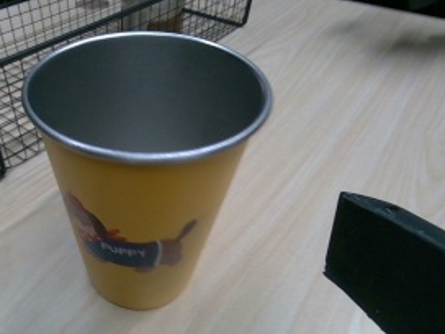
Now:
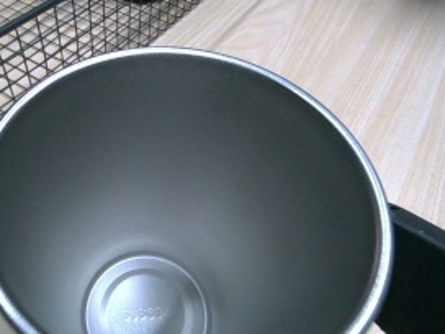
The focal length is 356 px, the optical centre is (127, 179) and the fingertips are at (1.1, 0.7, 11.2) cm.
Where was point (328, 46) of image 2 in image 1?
[307, 83]
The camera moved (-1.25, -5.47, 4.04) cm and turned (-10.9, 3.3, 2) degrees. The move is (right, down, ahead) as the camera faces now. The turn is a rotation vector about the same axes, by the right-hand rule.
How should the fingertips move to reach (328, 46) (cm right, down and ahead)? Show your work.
In image 1: (307, 83)
Lens distortion: small
With the camera's turn undone = (307, 83) rotated by (10.9, -3.3, -2) degrees = (289, 3)
Disparity in y = 3 - 46 = -43 px
Pixels from centre = 3 - 179 = -176 px
Depth = (focal length × move down - pixels from centre × move ahead) / disparity = (356 × (-5.47) - (-176) × 4.04) / (-43) = (-1947.32 - (-711.04)) / (-43) = -1236.28 / (-43) = 28.8 cm
Right of the camera ≈ 16.4 cm
Down from the camera ≈ -10.9 cm
Offset = (right, down, depth) - fingertips = (16.4, -10.9, 28.8) - (1.1, 0.7, 11.2) = (15.3, -11.6, 17.6) cm
Would closing now pinch that exact spot? no
